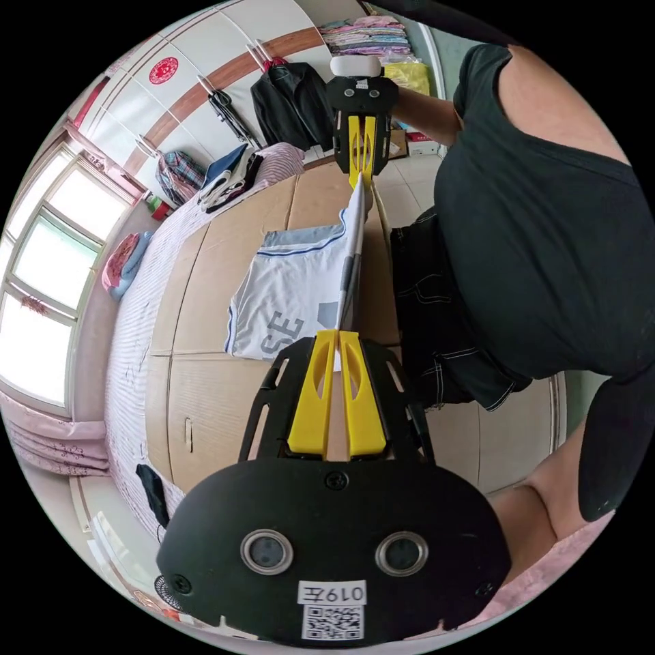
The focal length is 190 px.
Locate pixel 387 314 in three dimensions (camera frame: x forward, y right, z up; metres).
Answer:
(0.473, 0.141, 0.046)

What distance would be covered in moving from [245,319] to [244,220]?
62.2cm

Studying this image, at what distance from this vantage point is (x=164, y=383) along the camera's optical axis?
76.3 centimetres

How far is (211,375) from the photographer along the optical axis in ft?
2.102

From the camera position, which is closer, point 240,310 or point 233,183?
point 240,310

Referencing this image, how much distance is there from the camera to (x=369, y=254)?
0.537 metres

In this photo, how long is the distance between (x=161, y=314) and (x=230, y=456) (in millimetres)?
1033

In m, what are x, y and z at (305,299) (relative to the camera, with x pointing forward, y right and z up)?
(0.568, -0.078, 0.097)

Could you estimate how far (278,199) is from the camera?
804mm

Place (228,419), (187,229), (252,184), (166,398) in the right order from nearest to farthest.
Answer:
1. (228,419)
2. (166,398)
3. (252,184)
4. (187,229)

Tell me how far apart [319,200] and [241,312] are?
1.830ft

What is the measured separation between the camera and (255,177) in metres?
1.080

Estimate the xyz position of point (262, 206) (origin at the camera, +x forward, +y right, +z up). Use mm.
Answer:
(838, -358, 653)

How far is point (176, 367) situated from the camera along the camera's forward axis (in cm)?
74.9

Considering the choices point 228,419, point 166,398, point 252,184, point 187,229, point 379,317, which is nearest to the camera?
point 379,317

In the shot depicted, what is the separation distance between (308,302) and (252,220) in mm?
643

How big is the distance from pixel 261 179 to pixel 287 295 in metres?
1.077

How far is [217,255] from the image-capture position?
0.857 metres

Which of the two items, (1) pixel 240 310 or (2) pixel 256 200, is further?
(2) pixel 256 200

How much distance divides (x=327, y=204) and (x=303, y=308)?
1.509 feet

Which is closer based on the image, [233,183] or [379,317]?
[379,317]

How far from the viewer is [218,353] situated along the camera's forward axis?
642 mm

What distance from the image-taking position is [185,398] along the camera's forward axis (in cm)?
67.2
